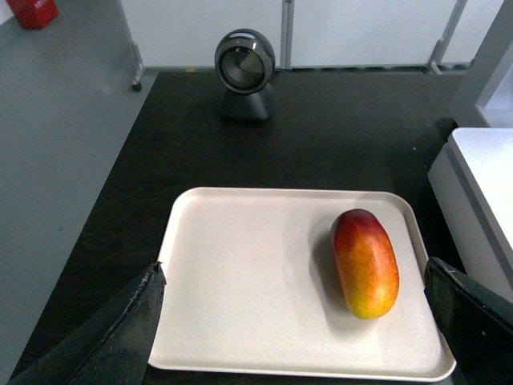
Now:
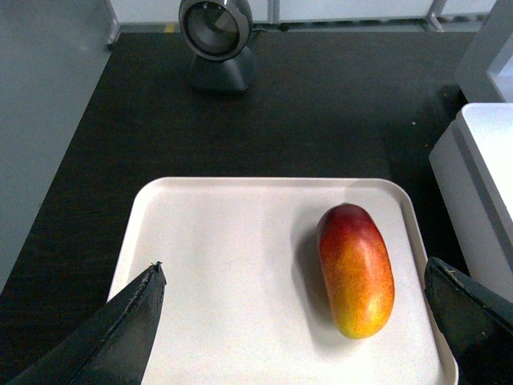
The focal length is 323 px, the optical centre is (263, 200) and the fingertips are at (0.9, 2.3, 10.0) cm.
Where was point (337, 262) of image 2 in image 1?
[349, 253]
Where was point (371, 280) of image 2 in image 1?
[378, 267]
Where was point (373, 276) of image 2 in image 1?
[380, 264]
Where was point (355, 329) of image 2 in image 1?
[365, 308]
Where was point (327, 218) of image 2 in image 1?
[340, 219]
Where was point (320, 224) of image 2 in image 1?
[333, 225]
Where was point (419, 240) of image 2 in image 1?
[421, 243]
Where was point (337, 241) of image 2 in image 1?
[348, 237]
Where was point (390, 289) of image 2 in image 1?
[395, 276]
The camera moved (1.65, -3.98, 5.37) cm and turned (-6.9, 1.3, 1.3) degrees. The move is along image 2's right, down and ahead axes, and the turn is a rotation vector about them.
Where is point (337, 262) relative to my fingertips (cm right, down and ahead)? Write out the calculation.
Match in image 1: (349, 253)
Lens distortion: small
Without the rotation = (349, 253) rotated by (6.9, -1.3, -1.3) degrees = (341, 212)
Shift in y = 212 - 262 = -50 px
Pixels from centre = 212 - 200 = 12 px
Depth = (focal length * move down - pixels from centre * move ahead) / shift = (323 * (-3.98) - 12 * 5.37) / (-50) = (-1285.54 - 64.44) / (-50) = -1349.98 / (-50) = 27.0 cm
Right of the camera = (x - centre x) * depth / focal length = (337 - 263) * 27.0 / 323 = 6.2 cm
Down from the camera = (y - centre y) * depth / focal length = (262 - 200) * 27.0 / 323 = 5.2 cm
From the fingertips = (right, down, depth) - fingertips = (6.2, 5.2, 27.0) - (0.9, 2.3, 10.0) = (5.3, 2.9, 17.0) cm
Between the fingers? no
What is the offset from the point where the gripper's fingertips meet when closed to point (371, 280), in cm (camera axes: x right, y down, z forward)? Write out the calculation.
Match in image 1: (378, 267)
Lens distortion: small
Without the rotation = (378, 267) rotated by (6.9, -1.3, -1.3) degrees = (369, 224)
Shift in y = 224 - 280 = -56 px
Pixels from centre = 224 - 200 = 24 px
Depth = (focal length * move down - pixels from centre * move ahead) / shift = (323 * (-3.98) - 24 * 5.37) / (-56) = (-1285.54 - 128.88) / (-56) = -1414.42 / (-56) = 25.3 cm
Right of the camera = (x - centre x) * depth / focal length = (371 - 263) * 25.3 / 323 = 8.5 cm
Down from the camera = (y - centre y) * depth / focal length = (280 - 200) * 25.3 / 323 = 6.3 cm
From the fingertips = (right, down, depth) - fingertips = (8.5, 6.3, 25.3) - (0.9, 2.3, 10.0) = (7.6, 4.0, 15.3) cm
Between the fingers? no
